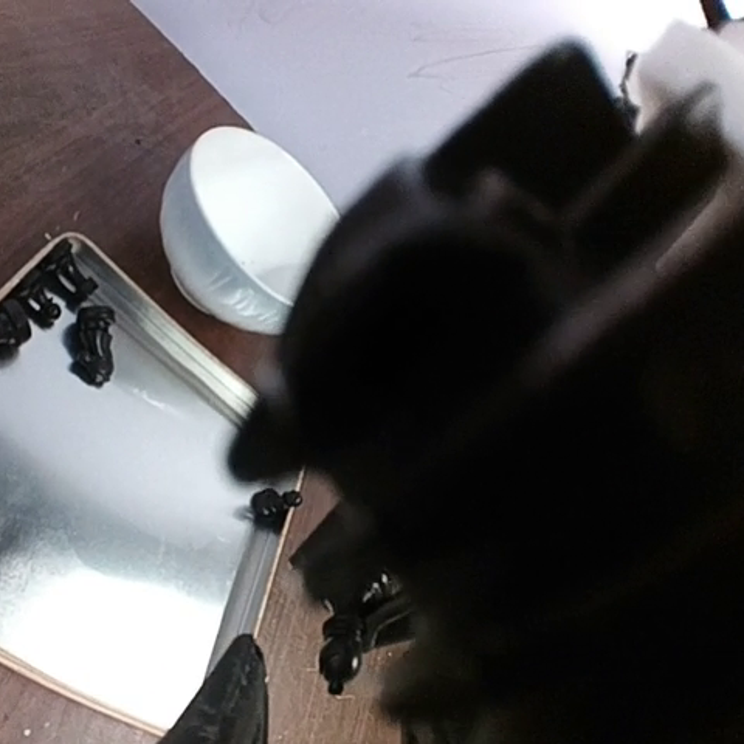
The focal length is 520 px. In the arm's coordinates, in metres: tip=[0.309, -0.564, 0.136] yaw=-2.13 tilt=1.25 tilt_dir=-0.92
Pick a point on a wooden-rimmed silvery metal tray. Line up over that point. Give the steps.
Wooden-rimmed silvery metal tray: at (96, 557)
Going straight down, the gripper lands at: (90, 668)
Error right in the picture ≈ -0.005 m
Error up in the picture ≈ 0.044 m
Picture right, in the arm's axes = (cos(yaw), sin(yaw)) = (cos(-2.13), sin(-2.13)) = (-0.531, -0.848)
Picture up, in the arm's axes = (-sin(yaw), cos(yaw)) = (0.848, -0.531)
Move = error right · picture right + error up · picture up = -0.005 · (-0.531, -0.848) + 0.044 · (0.848, -0.531) = (0.040, -0.019) m
Target = tip + move = (0.309, -0.564) + (0.040, -0.019) = (0.349, -0.583) m
Length of the move = √(0.040² + (-0.019)²) = 0.044 m
Lined up before moving (within 0.02 m)? 0.044 ≥ 0.02, so no
